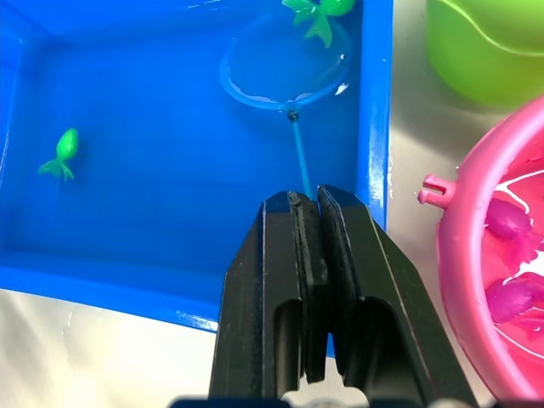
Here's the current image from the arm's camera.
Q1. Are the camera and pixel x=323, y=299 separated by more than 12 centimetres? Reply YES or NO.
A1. NO

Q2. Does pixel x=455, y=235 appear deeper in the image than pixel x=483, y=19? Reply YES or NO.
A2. NO

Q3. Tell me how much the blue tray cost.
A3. I can't tell the tray's price from the photo.

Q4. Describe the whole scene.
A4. A black gripper holds the thin handle of a blue hoop-shaped scoop over a blue tray with green fish-shaped toys. To the right, a pink bucket with magenta toys inside and a bright green container sit on a shiny, silvery surface.

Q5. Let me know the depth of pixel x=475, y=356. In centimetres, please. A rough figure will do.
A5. 9 centimetres

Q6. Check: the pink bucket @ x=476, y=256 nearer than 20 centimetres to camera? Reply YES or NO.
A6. YES

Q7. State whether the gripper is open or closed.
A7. Closed on a thin handle

